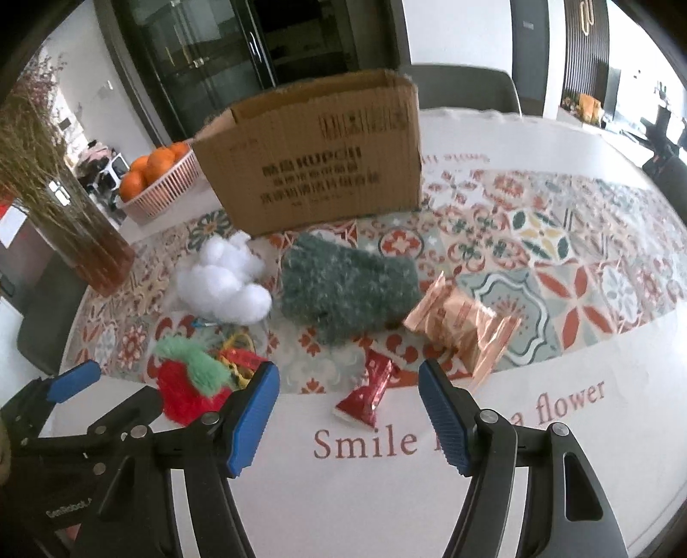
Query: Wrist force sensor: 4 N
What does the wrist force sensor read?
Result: The wrist force sensor reads 4 N.
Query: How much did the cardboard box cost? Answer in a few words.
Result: Can't tell from the photo.
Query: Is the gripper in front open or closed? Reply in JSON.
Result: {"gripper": "open"}
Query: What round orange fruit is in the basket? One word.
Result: Oranges
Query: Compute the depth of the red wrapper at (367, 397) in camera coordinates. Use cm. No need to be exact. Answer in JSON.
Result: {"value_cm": 18}
